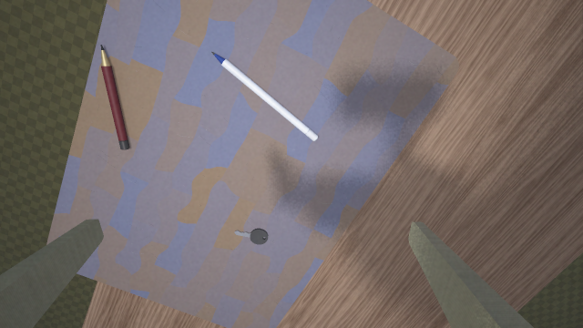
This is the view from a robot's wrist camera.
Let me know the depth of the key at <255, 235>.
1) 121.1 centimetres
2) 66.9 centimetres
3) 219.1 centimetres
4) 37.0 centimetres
4
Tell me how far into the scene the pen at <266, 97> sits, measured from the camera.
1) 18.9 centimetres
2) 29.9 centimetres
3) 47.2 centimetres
2
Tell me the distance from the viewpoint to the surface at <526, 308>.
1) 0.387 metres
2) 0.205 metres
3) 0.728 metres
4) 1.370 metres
4
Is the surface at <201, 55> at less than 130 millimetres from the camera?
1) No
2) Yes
1
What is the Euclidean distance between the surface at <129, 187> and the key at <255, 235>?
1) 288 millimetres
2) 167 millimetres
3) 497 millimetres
2
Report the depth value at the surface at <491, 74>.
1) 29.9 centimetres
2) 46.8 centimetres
1
